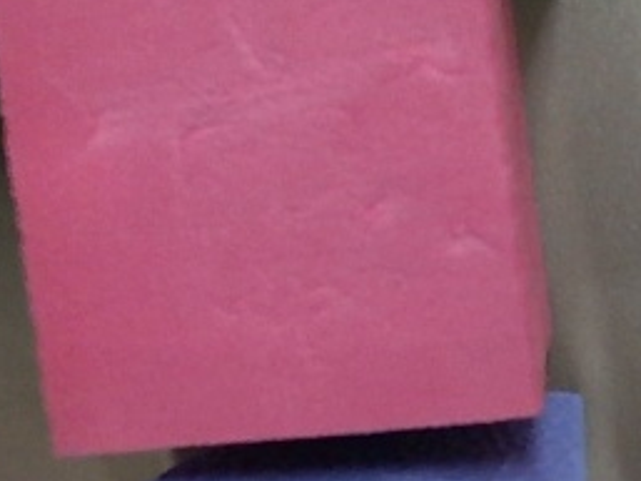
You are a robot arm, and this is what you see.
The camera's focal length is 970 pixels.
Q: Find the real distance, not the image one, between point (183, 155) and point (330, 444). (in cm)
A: roughly 4.6 cm
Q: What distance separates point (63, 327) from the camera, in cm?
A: roughly 11.7 cm
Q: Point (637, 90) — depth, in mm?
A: roughly 157 mm
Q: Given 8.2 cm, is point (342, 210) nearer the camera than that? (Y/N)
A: N
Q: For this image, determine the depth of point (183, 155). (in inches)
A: roughly 4.4 in
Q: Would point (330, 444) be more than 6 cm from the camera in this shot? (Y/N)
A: Y
